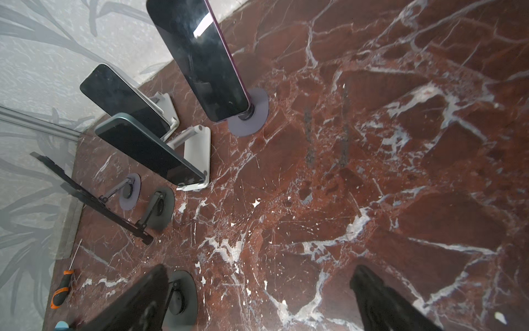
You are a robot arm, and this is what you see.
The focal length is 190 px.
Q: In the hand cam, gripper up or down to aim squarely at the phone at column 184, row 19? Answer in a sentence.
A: Camera frame says up.
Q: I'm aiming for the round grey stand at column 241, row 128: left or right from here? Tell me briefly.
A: The round grey stand at column 241, row 128? left.
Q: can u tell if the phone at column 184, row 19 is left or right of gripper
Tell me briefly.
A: Left, that's it.
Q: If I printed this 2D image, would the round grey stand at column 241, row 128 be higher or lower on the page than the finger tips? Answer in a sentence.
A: In the 2D image, the round grey stand at column 241, row 128 appears higher than the finger tips.
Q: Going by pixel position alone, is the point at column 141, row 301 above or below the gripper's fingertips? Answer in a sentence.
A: The point at column 141, row 301 appears below the gripper's fingertips in the image.
